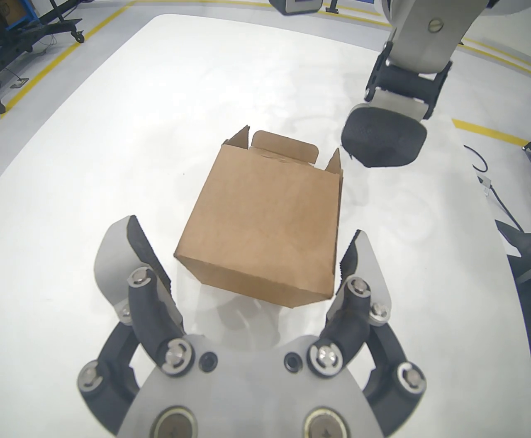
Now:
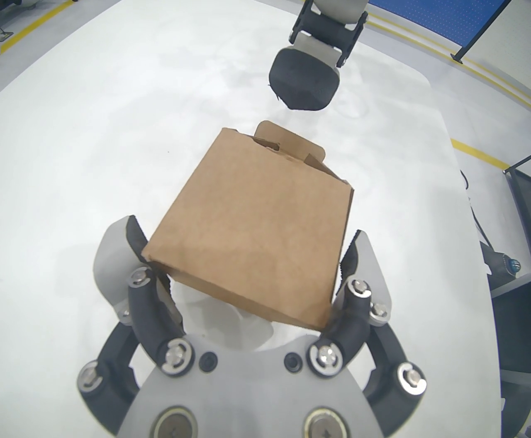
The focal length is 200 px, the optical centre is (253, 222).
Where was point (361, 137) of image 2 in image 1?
hidden
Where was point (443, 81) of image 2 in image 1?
hidden
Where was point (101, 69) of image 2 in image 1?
[120, 109]
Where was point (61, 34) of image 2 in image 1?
[73, 75]
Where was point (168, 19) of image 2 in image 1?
[172, 55]
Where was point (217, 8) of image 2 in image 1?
[214, 37]
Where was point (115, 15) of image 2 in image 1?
[125, 58]
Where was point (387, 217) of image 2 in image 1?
[397, 210]
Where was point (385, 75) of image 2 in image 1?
hidden
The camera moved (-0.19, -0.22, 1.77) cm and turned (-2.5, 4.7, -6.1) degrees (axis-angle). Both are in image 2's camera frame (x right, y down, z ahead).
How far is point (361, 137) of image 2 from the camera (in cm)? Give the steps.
Match in image 1: hidden, so can't triangulate
Estimated depth ≈ 26.1 cm
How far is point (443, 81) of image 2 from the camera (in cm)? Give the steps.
Match in image 1: hidden, so can't triangulate
Estimated depth ≈ 172.9 cm
